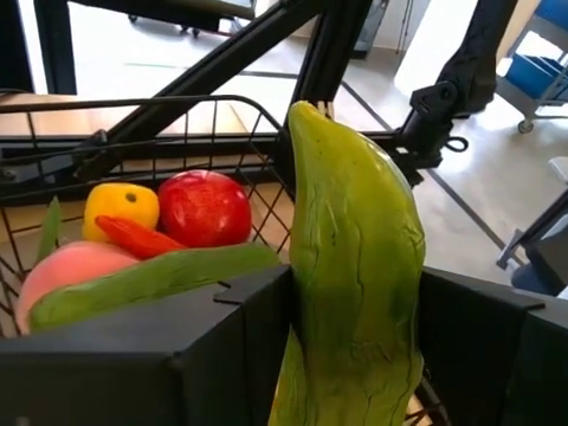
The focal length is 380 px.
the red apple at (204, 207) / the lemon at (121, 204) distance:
5.6 cm.
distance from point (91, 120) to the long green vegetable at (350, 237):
41.2 cm.
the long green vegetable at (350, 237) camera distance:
9.3 cm.
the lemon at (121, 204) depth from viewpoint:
27.1 cm.
